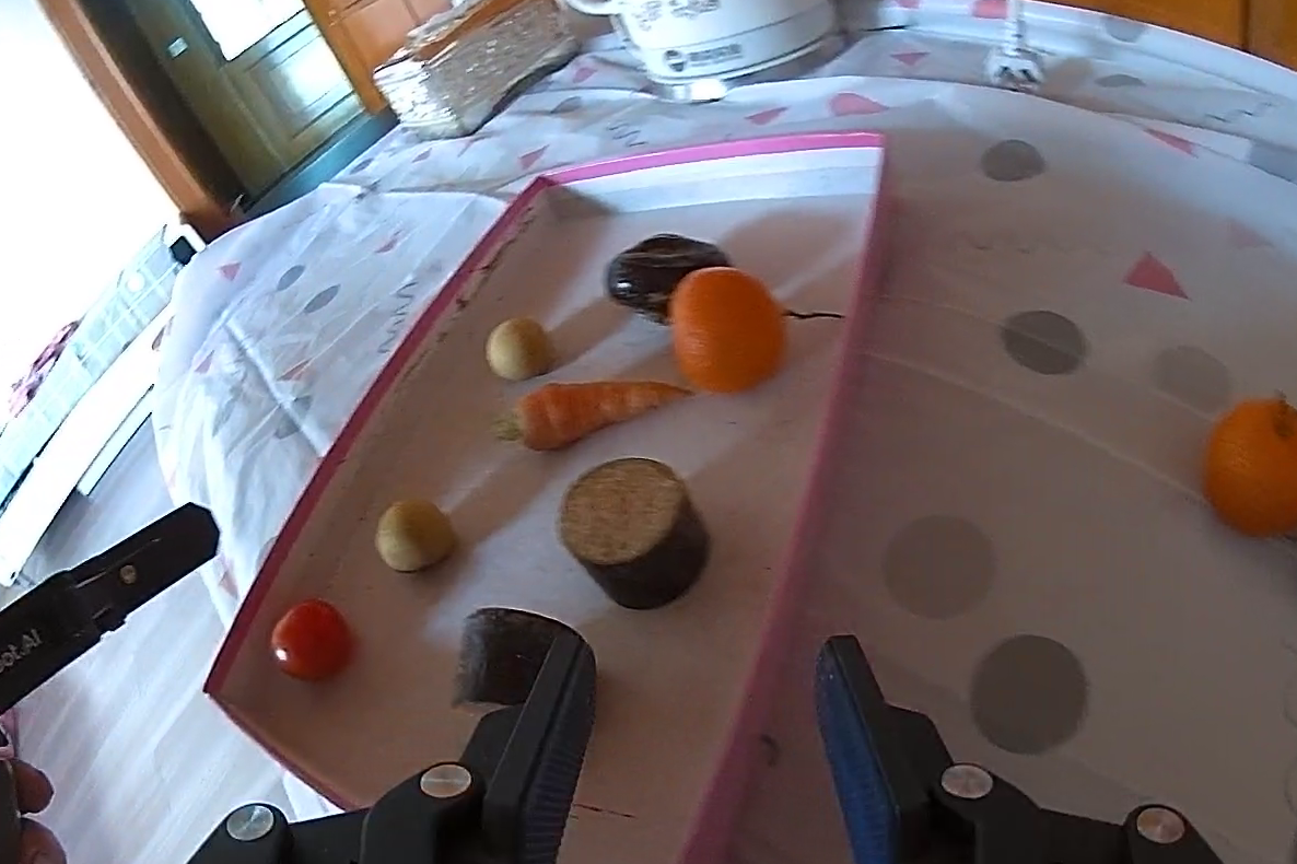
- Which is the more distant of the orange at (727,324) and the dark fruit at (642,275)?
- Looks like the dark fruit.
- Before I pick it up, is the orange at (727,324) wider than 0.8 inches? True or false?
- true
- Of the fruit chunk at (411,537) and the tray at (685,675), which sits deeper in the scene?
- My answer is the fruit chunk.
